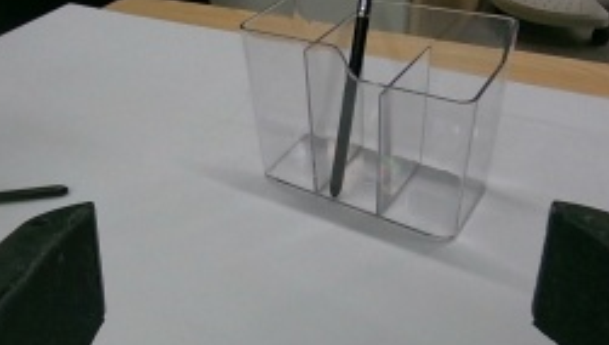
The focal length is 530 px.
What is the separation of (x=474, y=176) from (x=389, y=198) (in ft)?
0.147

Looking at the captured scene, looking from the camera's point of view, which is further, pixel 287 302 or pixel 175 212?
pixel 175 212

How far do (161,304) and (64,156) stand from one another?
0.176m

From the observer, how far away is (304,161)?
12.25 inches

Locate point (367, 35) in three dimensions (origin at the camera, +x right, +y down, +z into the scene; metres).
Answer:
(0.035, -0.077, 0.301)

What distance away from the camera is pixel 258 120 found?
12.36 inches

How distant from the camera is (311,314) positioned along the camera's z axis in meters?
0.253

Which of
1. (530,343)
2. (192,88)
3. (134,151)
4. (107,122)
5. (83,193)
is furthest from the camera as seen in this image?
(192,88)

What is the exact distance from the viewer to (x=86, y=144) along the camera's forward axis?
390 millimetres

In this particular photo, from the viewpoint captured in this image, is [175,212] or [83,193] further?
[83,193]

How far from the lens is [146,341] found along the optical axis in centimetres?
24.5

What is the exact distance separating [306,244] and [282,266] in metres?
0.020

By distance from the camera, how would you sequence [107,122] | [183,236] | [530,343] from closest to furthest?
[530,343] → [183,236] → [107,122]

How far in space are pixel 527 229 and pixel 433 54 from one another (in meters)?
0.106

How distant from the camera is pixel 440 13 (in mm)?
279

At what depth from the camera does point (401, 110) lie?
0.251 metres

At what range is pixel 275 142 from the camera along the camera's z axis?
31.7 cm

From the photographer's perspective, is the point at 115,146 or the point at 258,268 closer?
the point at 258,268

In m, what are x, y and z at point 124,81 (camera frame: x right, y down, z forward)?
(-0.162, -0.082, 0.468)

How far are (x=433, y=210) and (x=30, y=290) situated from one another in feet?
0.768

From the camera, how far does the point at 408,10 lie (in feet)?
0.942

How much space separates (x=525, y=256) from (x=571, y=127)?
13.0 centimetres

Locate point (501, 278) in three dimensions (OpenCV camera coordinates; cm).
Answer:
(9.6, 5.2, 26.3)
